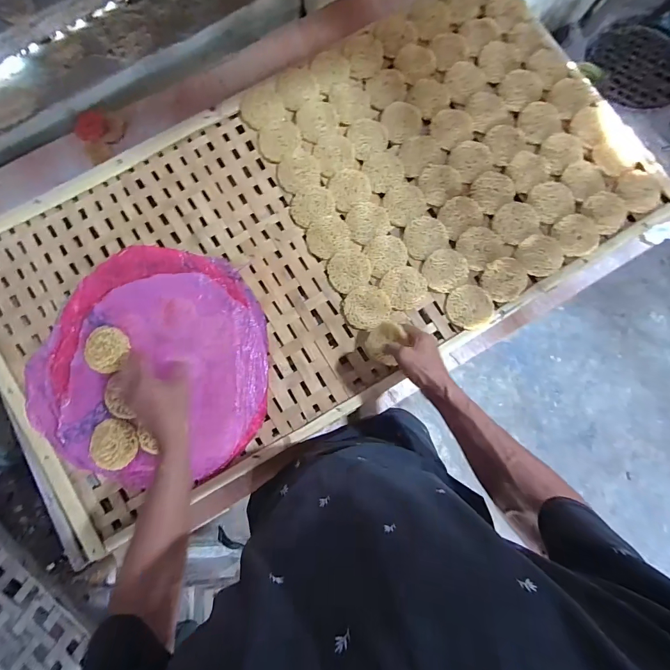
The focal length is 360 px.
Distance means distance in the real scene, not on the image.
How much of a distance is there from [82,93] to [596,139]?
95.9 cm

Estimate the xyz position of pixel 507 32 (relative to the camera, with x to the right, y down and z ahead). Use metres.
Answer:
(0.322, -0.570, 0.655)

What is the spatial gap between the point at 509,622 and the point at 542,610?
0.02m

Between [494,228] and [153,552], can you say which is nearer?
[153,552]

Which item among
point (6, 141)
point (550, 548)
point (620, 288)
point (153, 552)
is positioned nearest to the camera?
point (550, 548)

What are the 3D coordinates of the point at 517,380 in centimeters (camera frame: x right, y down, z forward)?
(66.9, 16.3, 135.4)

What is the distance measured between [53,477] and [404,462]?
0.57 m

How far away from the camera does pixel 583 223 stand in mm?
638

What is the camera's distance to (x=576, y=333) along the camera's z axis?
1338 millimetres

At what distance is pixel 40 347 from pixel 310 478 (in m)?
0.53

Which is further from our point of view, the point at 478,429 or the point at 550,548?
the point at 478,429

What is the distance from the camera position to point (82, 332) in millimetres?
587

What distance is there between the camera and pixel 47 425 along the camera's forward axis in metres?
0.58

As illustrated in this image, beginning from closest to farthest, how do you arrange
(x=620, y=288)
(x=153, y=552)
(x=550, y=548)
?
(x=550, y=548) < (x=153, y=552) < (x=620, y=288)

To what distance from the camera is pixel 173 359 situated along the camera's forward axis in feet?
1.93

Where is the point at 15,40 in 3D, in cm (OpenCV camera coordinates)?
(-53.1, -48.9, 54.8)

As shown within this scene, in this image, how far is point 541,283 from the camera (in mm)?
633

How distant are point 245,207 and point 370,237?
238mm

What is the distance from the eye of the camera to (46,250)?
615 millimetres

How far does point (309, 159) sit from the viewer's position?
644 mm

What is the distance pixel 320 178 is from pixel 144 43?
0.43 m

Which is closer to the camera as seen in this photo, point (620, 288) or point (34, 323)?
point (34, 323)

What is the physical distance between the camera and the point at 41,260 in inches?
24.14
